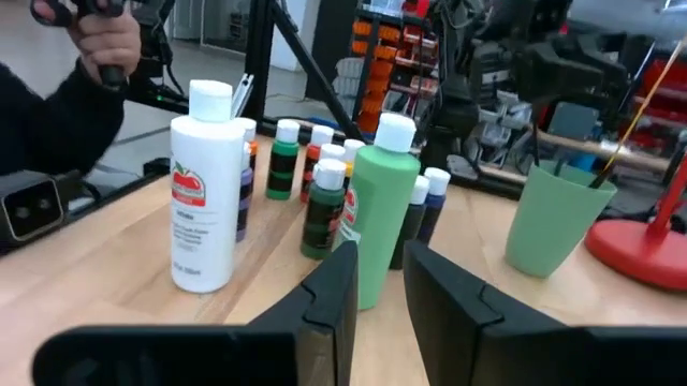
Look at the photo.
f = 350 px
the spot at [436, 278] z distance from camera: 7.7 cm
distance from camera to the spot at [275, 195]: 44.7 cm
distance from camera to the spot at [228, 31]: 511.8 cm
the spot at [28, 353] range from camera: 21.0 cm
deeper of the spot at [477, 237] and the spot at [539, 54]: the spot at [477, 237]
camera depth of the spot at [152, 56]: 67.0 cm
